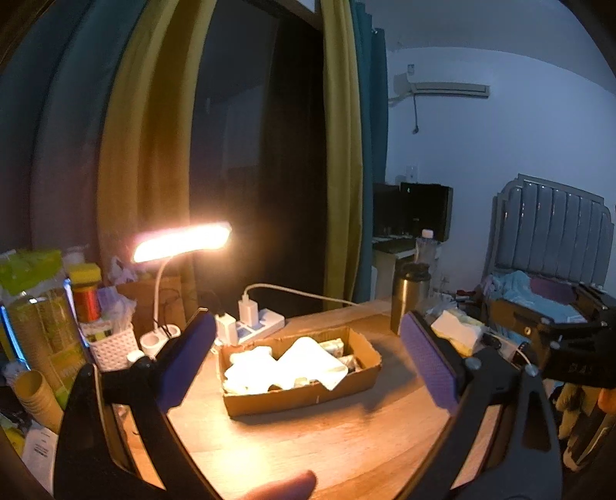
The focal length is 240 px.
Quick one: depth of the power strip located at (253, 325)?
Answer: The camera is 51.9 cm from the power strip located at (253, 325).
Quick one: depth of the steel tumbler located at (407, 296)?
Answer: The camera is 47.8 cm from the steel tumbler located at (407, 296).
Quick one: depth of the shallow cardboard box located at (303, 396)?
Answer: The camera is 30.4 cm from the shallow cardboard box located at (303, 396).
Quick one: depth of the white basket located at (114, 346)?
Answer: The camera is 27.0 cm from the white basket located at (114, 346).
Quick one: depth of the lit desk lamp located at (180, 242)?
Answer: The camera is 25.4 cm from the lit desk lamp located at (180, 242).
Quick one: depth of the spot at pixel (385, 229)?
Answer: The camera is 171.7 cm from the spot at pixel (385, 229).
